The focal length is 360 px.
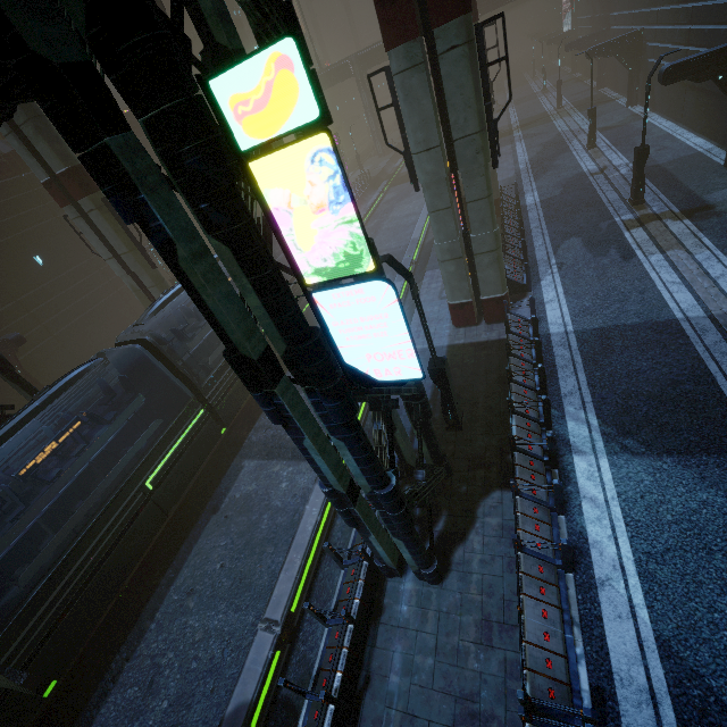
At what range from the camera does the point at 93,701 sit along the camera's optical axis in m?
9.59

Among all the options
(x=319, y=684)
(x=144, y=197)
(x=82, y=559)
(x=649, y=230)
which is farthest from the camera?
(x=649, y=230)

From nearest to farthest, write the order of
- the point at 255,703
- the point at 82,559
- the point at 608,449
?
the point at 255,703
the point at 608,449
the point at 82,559

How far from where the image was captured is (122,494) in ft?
36.0

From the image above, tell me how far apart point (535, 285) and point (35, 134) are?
816 inches

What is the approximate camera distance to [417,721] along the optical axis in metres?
6.37

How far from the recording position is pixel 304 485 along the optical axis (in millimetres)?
12688

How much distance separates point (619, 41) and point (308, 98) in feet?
128

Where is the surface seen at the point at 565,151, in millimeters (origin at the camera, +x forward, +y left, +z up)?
(26891, -14916, 15672)

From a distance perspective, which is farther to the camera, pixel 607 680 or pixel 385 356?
pixel 607 680

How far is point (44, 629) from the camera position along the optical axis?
900 cm

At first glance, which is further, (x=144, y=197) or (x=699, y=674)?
(x=699, y=674)

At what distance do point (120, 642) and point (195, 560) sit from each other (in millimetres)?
2654

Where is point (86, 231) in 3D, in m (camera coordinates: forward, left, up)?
(16.70, 12.71, 6.08)

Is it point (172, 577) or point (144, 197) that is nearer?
point (144, 197)

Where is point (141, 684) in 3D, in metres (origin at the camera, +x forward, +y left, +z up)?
(9.50, 5.80, -8.39)

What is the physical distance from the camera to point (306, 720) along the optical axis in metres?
6.77

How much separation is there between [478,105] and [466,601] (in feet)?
40.1

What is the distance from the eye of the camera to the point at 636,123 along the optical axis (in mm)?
26234

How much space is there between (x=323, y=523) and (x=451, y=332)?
8588 millimetres

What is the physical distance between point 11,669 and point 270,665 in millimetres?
8555

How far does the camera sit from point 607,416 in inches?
376

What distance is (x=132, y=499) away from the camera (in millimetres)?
11234
